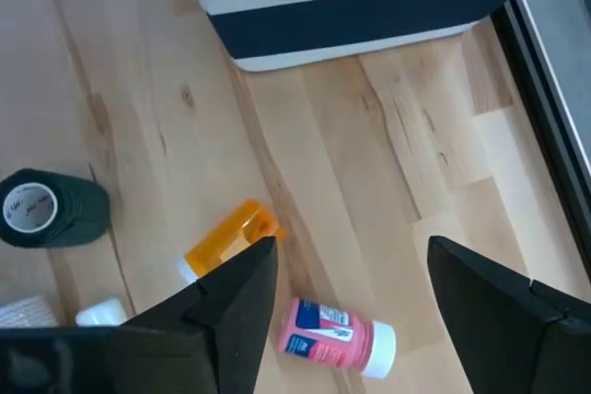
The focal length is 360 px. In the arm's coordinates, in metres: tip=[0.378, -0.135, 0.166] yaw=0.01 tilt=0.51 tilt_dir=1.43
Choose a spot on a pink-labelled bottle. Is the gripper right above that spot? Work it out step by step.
Pink-labelled bottle: at (336, 336)
Where the gripper would land: (323, 253)
Error right in the picture ≈ 0.006 m
Error up in the picture ≈ -0.056 m
Picture right, in the arm's axes = (cos(yaw), sin(yaw)) = (cos(0.01), sin(0.01)) = (1.000, 0.010)
Picture up, in the arm's axes = (-sin(yaw), cos(yaw)) = (-0.010, 1.000)
Move = error right × picture right + error up × picture up = 0.006 × (1.000, 0.010) + (-0.056) × (-0.010, 1.000) = (0.007, -0.056) m
New position = tip + move = (0.378, -0.135) + (0.007, -0.056) = (0.385, -0.191) m
Distance to move = √(0.007² + (-0.056)²) = 0.056 m
Lined up (within 0.02 m)? 0.056 ≥ 0.02, so no
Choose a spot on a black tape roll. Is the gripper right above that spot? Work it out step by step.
Black tape roll: at (46, 208)
Where the gripper would land: (323, 253)
Error right in the picture ≈ -0.182 m
Error up in the picture ≈ 0.027 m
Picture right, in the arm's axes = (cos(yaw), sin(yaw)) = (cos(0.01), sin(0.01)) = (1.000, 0.010)
Picture up, in the arm's axes = (-sin(yaw), cos(yaw)) = (-0.010, 1.000)
Move = error right × picture right + error up × picture up = -0.182 × (1.000, 0.010) + 0.027 × (-0.010, 1.000) = (-0.182, 0.025) m
New position = tip + move = (0.378, -0.135) + (-0.182, 0.025) = (0.196, -0.110) m
Distance to move = √((-0.182)² + 0.025²) = 0.184 m
Lined up (within 0.02 m)? 0.184 ≥ 0.02, so no
